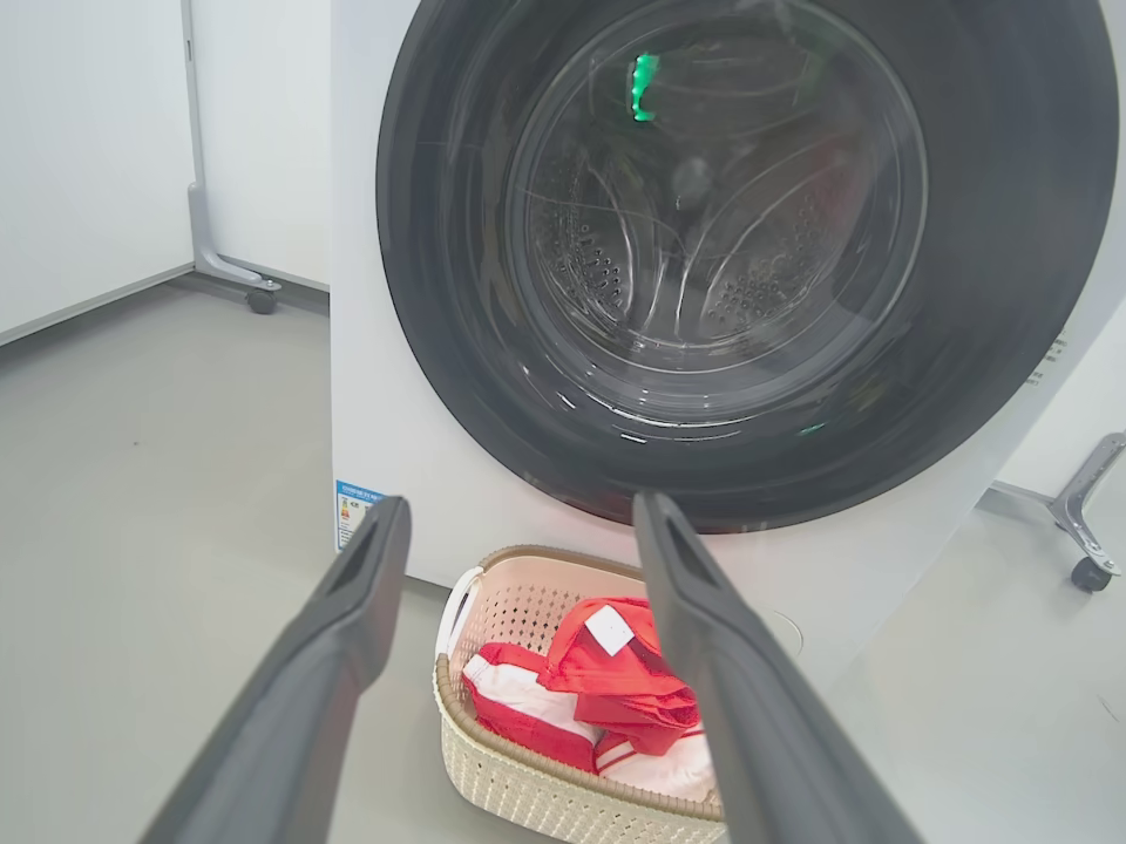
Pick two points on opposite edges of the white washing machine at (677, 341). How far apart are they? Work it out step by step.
Actual size ≈ 61.8 cm
Edge pixels: (332, 341), (1087, 341)
Size in the image = 1087 − 332 = 755 px
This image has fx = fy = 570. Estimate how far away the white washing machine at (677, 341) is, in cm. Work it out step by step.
Depth = focal length × actual size ÷ size in the image = 570 × 61.8 ÷ 755 = 46.7 cm
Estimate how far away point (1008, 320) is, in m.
0.38
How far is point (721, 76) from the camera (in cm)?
39.7
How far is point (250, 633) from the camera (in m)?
0.56
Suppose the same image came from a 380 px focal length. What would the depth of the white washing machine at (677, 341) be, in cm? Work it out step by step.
Depth = focal length × actual size ÷ size in the image = 380 × 61.8 ÷ 755 = 31.1 cm
